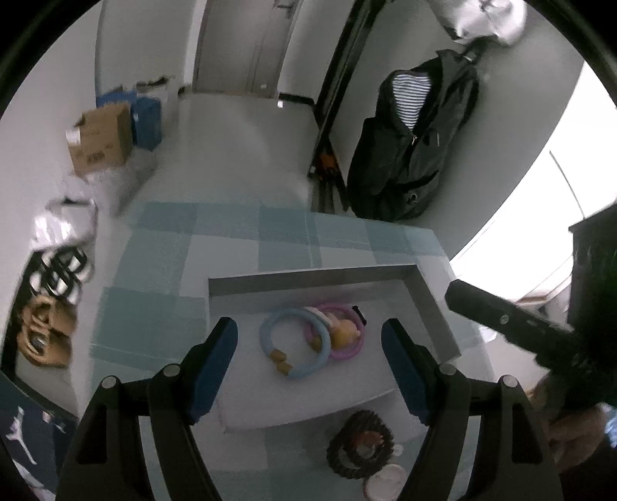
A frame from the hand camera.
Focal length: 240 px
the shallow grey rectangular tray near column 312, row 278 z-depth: 175 mm
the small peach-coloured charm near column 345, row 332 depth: 185 mm
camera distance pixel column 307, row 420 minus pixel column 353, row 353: -30 mm
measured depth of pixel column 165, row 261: 203 mm
